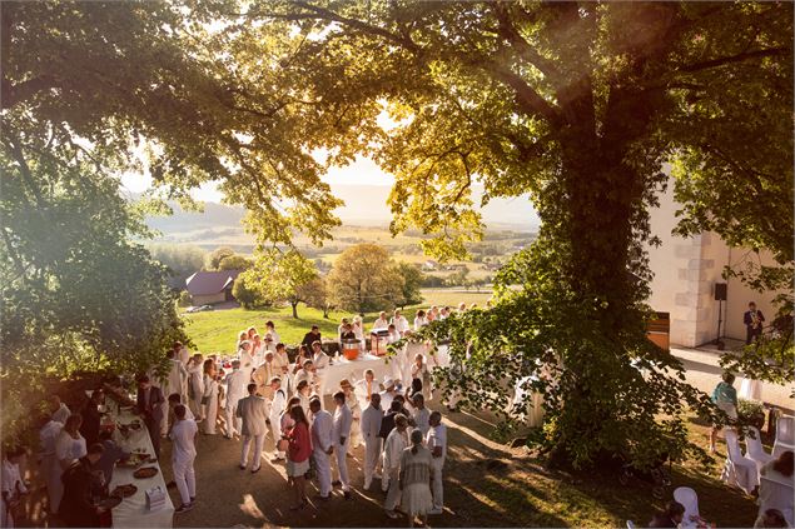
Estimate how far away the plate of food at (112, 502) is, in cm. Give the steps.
Endpoints: (99, 502), (121, 502)
True span: about 27.9 cm
Span in the image = 121 - 99 = 22 px
Focal length: about 570 px
Distance = focal length * true span / span in the image = 570 * 27.9 / 22 = 722.9 cm
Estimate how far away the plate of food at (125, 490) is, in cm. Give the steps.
Endpoints: (110, 493), (137, 488)
True span: about 37.9 cm
Span in the image = sqrt((137 - 110)^2 + (493 - 488)^2) = 27 px
Distance = focal length * true span / span in the image = 570 * 37.9 / 27 = 800.1 cm
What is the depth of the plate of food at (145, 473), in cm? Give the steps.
Endpoints: (133, 473), (158, 471)
True span: about 37.6 cm
Span in the image = sqrt((158 - 133)^2 + (473 - 471)^2) = 25 px
Distance = focal length * true span / span in the image = 570 * 37.6 / 25 = 857.3 cm
